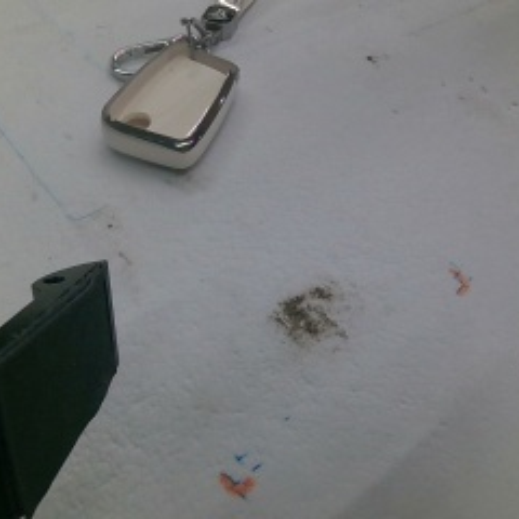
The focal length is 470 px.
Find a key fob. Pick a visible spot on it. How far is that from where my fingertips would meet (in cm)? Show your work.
Where the fingertips would meet: at (314, 290), depth ≈ 11.4 cm
Key fob: at (165, 113), depth ≈ 18.8 cm
Ahead = object depth − fingertip depth = 18.8 − 11.4 = 7.4 cm
Right of the fingertips ≈ -5.3 cm
Down from the fingertips ≈ -6.6 cm
Distance = √(ahead² + right² + down²) = √(7.4² + (-5.3)² + (-6.6)²) = 11.2 cm
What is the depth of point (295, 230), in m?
0.171
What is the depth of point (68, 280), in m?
0.085
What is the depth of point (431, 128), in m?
0.213
